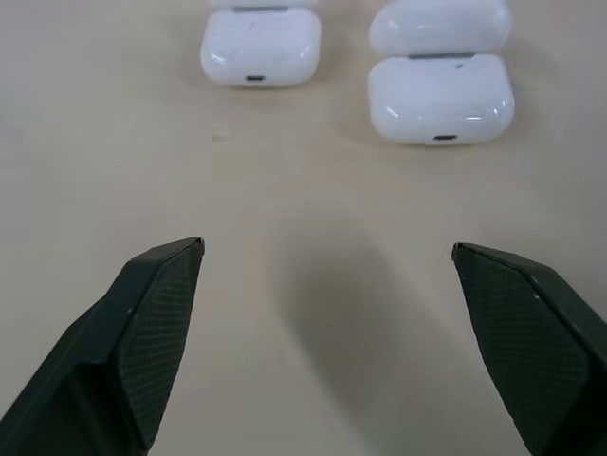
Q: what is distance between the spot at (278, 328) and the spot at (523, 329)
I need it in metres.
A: 0.074 meters
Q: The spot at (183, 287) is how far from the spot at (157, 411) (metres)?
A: 0.026 meters
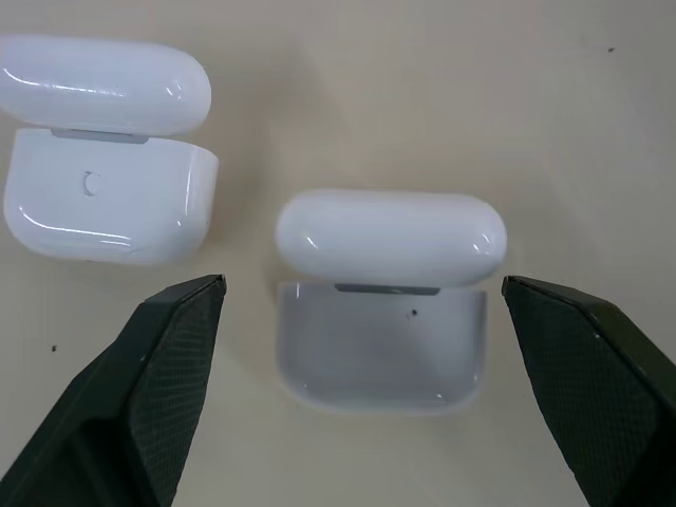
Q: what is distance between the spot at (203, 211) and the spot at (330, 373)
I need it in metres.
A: 0.047 meters
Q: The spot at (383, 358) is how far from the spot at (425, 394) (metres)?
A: 0.012 meters
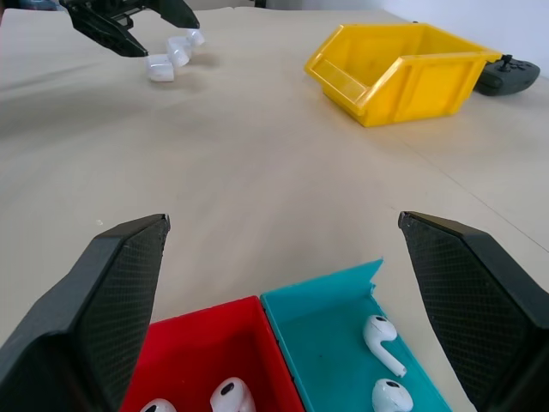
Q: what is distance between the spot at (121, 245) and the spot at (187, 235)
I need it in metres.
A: 0.160 meters
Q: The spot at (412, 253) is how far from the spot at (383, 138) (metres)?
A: 0.286 meters
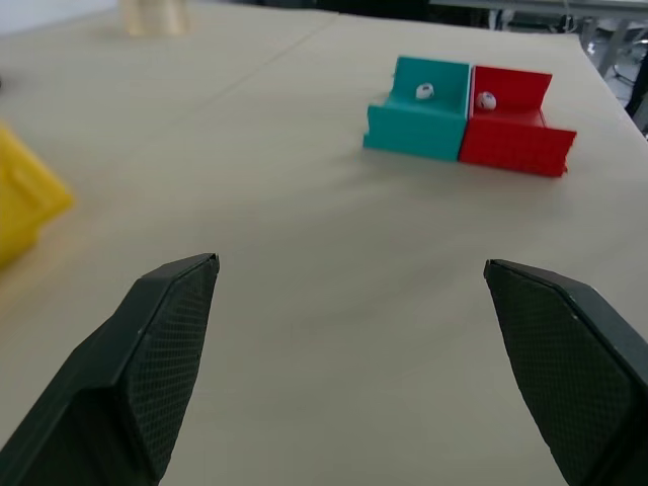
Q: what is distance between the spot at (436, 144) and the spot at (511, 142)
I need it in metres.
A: 0.060 meters
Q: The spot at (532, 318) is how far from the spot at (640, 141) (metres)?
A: 0.437 meters
